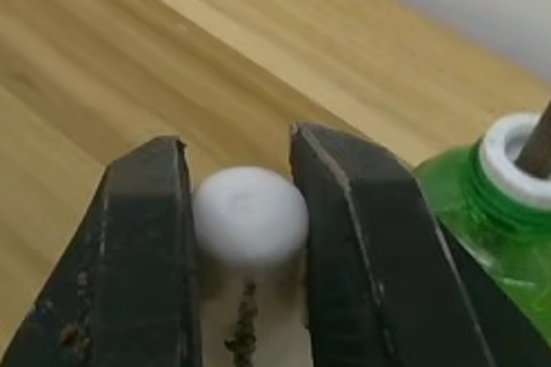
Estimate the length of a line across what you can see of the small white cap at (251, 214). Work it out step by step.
True size ≈ 1.1 cm
Edge pixels: (251, 167), (251, 274)
Size in the image = 274 - 167 = 107 px
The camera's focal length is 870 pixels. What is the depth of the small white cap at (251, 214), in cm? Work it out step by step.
Depth = focal length × true size / size in the image = 870 × 1.1 / 107 = 8.9 cm
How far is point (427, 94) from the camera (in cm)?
24.3
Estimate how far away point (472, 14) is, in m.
0.27
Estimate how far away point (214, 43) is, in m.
0.25
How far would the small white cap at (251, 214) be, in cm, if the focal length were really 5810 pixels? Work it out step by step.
Depth = focal length × true size / size in the image = 5810 × 1.1 / 107 = 59.7 cm
